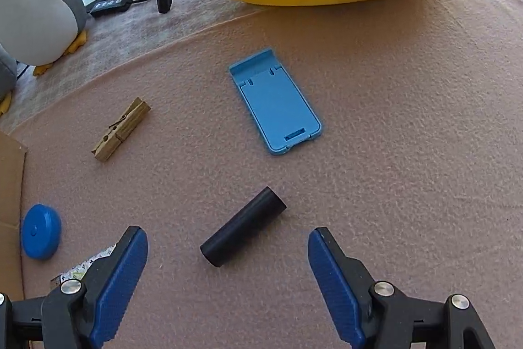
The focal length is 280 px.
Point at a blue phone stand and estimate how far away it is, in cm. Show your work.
Position in the image: (278, 106)
Edge pixels: (250, 113), (298, 88)
Size in pixels = sqrt((298 - 250)**2 + (113 - 88)**2) = 54 px
True size ~ 3.7 cm
Distance = focal length * true size / size in pixels = 280 * 3.7 / 54 = 19.2 cm
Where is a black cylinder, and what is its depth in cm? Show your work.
Position in the image: (242, 226)
Edge pixels: (207, 260), (277, 196)
Size in pixels = sqrt((277 - 207)**2 + (260 - 196)**2) = 95 px
True size ~ 5.2 cm
Distance = focal length * true size / size in pixels = 280 * 5.2 / 95 = 15.3 cm
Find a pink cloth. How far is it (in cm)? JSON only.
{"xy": [408, 136], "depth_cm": 15.0}
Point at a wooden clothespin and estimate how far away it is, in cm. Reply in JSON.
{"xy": [122, 136], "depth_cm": 21.5}
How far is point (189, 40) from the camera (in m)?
0.242
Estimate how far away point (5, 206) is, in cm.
20.9
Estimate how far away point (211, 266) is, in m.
0.159
